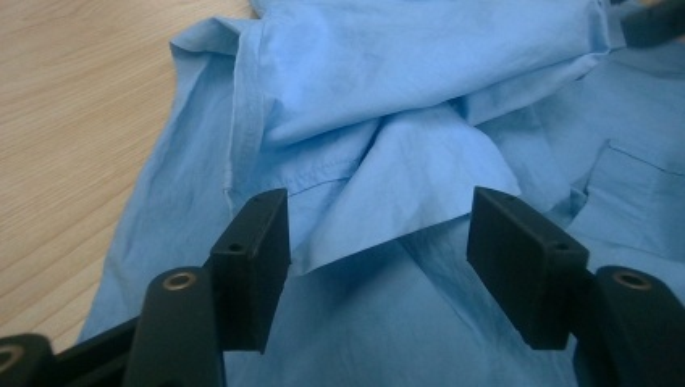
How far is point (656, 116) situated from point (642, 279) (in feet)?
0.561

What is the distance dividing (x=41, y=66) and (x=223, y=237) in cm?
20.2

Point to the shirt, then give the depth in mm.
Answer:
(380, 162), 133 mm

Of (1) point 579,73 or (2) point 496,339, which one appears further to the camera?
(1) point 579,73

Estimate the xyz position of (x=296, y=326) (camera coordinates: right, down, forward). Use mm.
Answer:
(-16, 45, 118)

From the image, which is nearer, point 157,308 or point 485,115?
point 157,308

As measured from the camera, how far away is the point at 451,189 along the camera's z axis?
0.128 metres

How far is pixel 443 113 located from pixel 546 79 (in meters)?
0.046

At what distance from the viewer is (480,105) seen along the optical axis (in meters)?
0.158

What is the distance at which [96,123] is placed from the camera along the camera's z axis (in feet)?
0.577

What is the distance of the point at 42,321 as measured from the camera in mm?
131

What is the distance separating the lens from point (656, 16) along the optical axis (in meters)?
0.208

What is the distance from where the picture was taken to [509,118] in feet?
0.565

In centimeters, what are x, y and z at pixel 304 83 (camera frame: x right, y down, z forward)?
(-1.6, -4.5, 14.2)

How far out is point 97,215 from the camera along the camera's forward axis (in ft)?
0.500

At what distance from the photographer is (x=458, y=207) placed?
12.4 centimetres

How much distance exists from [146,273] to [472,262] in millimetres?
122

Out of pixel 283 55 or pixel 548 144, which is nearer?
pixel 283 55
